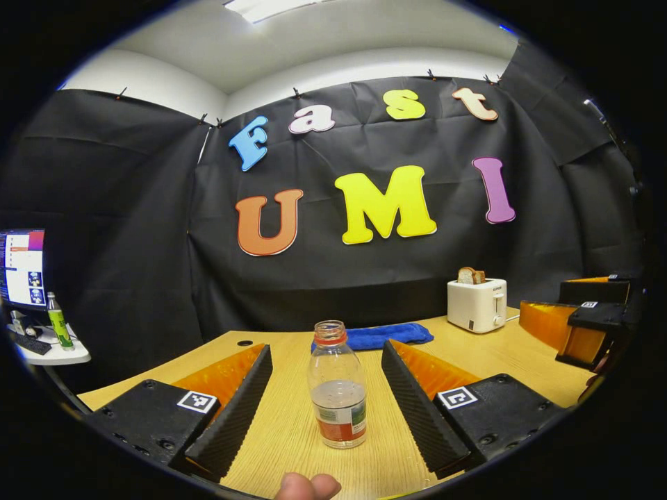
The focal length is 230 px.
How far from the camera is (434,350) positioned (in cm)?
44.0

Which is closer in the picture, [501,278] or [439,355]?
[439,355]

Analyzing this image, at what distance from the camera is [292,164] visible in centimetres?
84.3

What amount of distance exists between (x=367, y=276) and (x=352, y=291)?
0.240 feet

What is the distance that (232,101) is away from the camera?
1136 mm

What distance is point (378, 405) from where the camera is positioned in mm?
263

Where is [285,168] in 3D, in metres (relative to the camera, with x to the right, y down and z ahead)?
(-0.197, -0.384, 0.847)

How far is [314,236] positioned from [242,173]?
48.9 centimetres

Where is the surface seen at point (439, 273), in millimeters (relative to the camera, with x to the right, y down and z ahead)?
(356, 89, 683)

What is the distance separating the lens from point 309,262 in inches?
29.95

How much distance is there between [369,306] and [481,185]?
66.5 centimetres

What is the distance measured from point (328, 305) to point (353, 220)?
13.39 inches

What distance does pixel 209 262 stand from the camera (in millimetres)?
826

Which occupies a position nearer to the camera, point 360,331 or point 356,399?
point 356,399

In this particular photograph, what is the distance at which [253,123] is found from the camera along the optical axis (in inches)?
36.19

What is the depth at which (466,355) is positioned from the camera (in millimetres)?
376

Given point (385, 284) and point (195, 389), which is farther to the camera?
point (385, 284)
